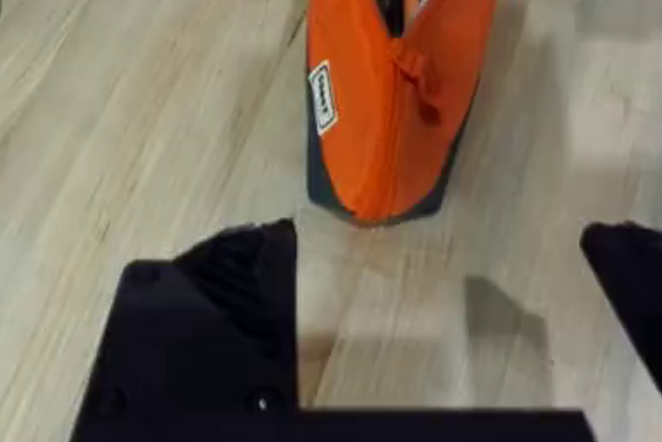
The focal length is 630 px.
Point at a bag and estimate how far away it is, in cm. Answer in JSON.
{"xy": [390, 85], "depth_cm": 28.9}
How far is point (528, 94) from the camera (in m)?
0.390
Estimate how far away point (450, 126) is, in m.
0.343
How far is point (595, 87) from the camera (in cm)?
39.2
